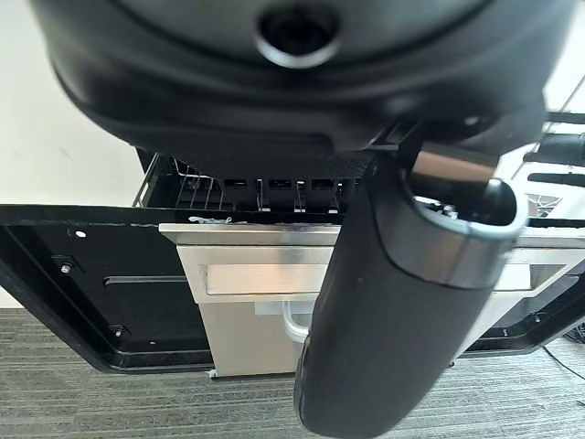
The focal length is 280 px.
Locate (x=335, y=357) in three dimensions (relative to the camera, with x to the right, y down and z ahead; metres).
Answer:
(0.008, 0.034, 0.074)

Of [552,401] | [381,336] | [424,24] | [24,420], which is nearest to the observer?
[424,24]

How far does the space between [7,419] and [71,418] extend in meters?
0.136

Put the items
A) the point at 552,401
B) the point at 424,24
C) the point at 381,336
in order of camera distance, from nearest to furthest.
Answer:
the point at 424,24 → the point at 381,336 → the point at 552,401

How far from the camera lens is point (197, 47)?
0.044m

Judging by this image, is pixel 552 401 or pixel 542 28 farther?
pixel 552 401

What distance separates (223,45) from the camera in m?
0.044

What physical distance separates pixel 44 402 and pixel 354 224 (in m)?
0.898

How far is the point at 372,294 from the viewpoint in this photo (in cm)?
6.1

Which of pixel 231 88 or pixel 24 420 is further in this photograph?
pixel 24 420

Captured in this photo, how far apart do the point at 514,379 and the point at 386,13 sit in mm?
1051

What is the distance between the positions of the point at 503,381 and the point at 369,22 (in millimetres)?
1023

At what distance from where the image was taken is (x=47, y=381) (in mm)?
638

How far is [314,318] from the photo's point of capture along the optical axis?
3.19 inches

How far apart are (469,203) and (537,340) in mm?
442

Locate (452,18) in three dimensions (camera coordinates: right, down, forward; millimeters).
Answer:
(22, -31, 40)

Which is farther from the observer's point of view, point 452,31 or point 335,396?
point 335,396

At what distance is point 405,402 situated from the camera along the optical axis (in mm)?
75

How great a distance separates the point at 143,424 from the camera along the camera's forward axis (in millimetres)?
611

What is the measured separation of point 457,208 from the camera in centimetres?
6.1

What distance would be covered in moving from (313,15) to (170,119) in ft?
0.101

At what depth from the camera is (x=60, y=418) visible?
0.597m

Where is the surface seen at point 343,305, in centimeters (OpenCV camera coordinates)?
(1.0, 1.9, 6.8)
